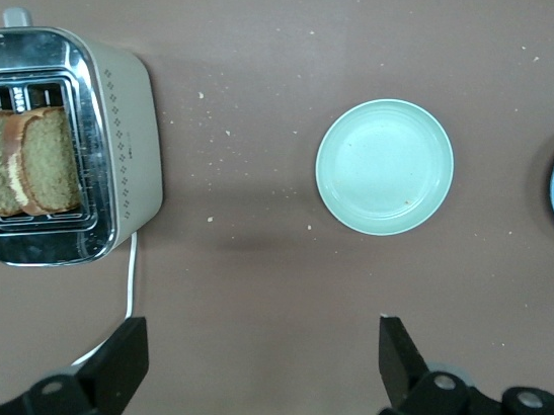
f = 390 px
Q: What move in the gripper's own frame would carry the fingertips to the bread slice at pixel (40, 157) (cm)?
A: left: 23.1, up: 6.2, forward: 21.6
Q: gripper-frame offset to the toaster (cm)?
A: left: 25.4, up: 15.1, forward: 23.2
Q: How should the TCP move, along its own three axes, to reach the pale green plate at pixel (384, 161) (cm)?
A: right: 14.9, up: 4.8, forward: 42.1
